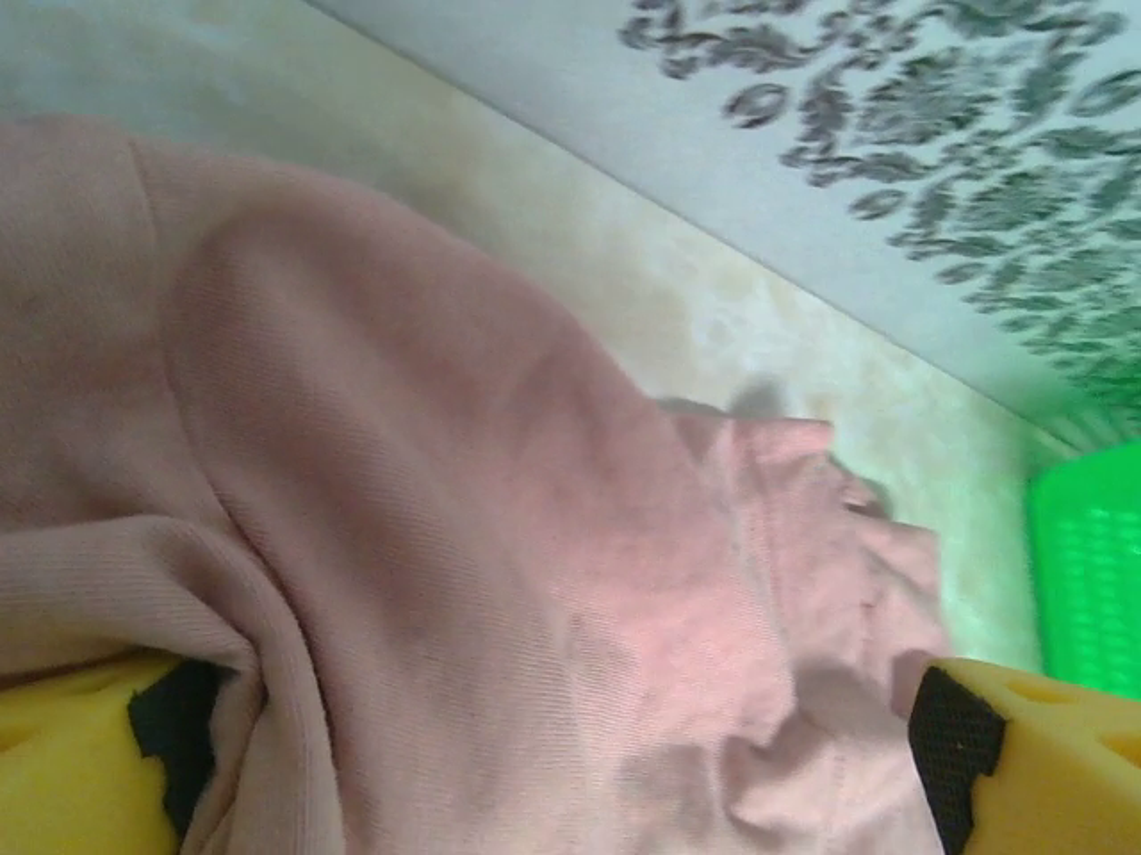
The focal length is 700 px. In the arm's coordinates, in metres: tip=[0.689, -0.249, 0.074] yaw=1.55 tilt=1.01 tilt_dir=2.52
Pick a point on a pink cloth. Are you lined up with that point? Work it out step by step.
Pink cloth: pixel (366, 515)
Where the gripper would land if lowered vertically: (427, 682)
Offset right in the picture ≈ -0.019 m
Offset up in the picture ≈ 0.025 m
Picture right, in the arm's axes = (cos(yaw), sin(yaw)) = (cos(1.55), sin(1.55)) = (0.021, 1.000)
Picture up, in the arm's axes = (-sin(yaw), cos(yaw)) = (-1.000, 0.021)
Move = offset right × picture right + offset up × picture up = -0.019 × (0.021, 1.000) + 0.025 × (-1.000, 0.021) = (-0.025, -0.018) m
Target = tip + move = (0.689, -0.249) + (-0.025, -0.018) = (0.664, -0.267) m
Distance to move = √((-0.025)² + (-0.018)²) = 0.031 m
Lined up (within 0.02 m)? 0.031 ≥ 0.02, so no
